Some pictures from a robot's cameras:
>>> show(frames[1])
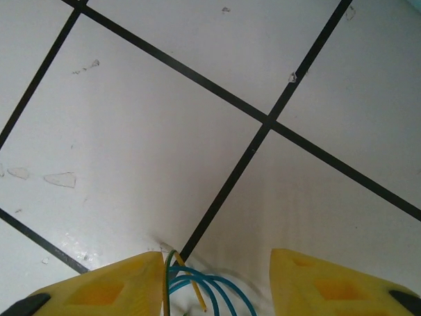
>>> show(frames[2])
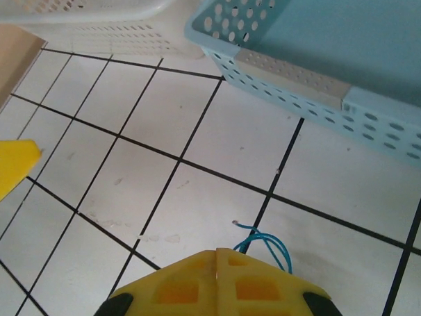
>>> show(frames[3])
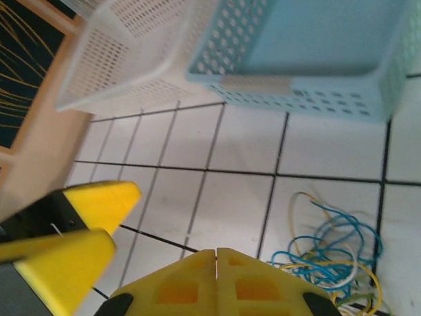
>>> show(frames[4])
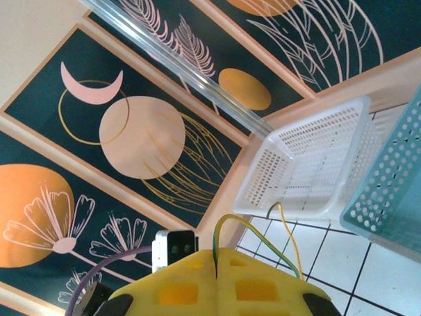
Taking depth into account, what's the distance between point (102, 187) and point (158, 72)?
Roughly 38.4 centimetres.
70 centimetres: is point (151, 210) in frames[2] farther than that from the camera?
nope
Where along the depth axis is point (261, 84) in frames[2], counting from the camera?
I'd say 23.1 centimetres.
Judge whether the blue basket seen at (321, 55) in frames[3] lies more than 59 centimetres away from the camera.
nope
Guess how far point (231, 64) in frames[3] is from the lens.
Looks like 35.8 centimetres.
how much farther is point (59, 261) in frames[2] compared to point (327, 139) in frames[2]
6.6 centimetres.
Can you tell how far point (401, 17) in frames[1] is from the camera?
The camera is 11.3 centimetres from point (401, 17) in frames[1].
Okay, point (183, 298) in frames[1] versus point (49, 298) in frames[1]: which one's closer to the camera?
It's point (49, 298) in frames[1].
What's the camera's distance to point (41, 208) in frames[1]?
Point (41, 208) in frames[1] sits about 12.4 centimetres away.
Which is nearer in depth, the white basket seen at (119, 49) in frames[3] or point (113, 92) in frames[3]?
Point (113, 92) in frames[3] is the nearer one.
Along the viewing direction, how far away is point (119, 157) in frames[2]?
Roughly 31.7 centimetres.
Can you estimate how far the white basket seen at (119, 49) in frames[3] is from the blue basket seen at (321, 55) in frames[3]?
Looks like 46.7 centimetres.
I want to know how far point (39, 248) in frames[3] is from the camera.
12.2 centimetres.
